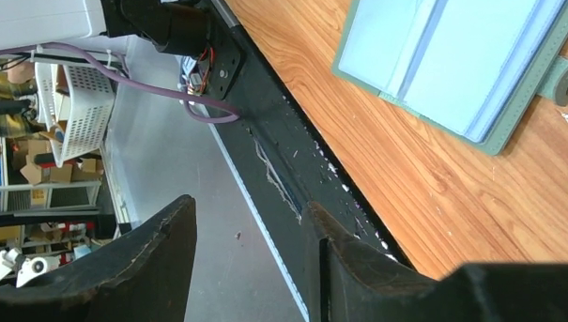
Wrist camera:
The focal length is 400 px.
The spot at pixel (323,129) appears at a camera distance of 36.6cm.
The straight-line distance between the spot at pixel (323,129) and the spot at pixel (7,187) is 432.5cm.
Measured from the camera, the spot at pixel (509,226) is 24.4cm away.
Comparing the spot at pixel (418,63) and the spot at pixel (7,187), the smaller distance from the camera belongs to the spot at pixel (418,63).
